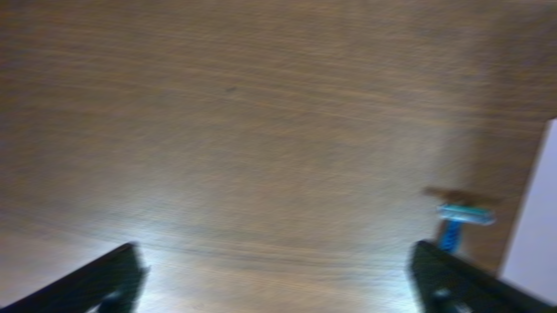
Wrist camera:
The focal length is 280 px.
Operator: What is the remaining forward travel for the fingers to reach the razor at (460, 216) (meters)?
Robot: 0.125 metres
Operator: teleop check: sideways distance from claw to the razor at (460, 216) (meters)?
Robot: right by 0.158 metres
